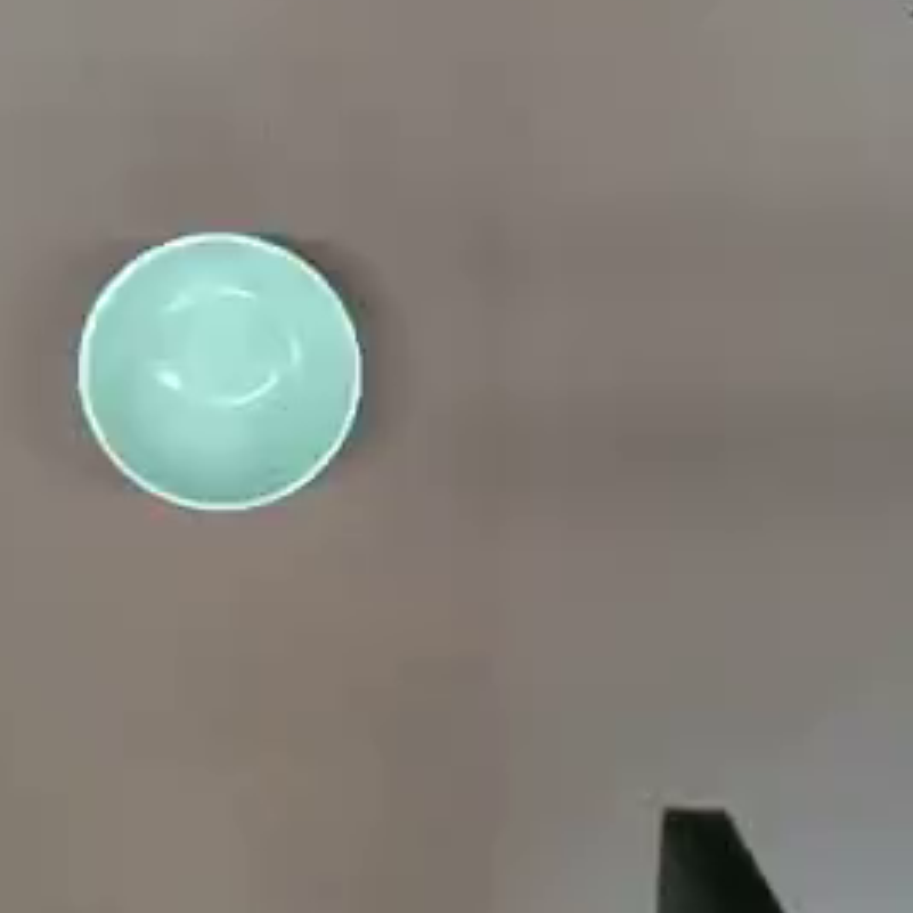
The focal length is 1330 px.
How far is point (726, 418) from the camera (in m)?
0.63
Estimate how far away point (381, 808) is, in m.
0.67
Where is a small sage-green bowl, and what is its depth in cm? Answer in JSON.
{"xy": [223, 364], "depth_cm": 59.9}
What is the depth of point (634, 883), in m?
0.68
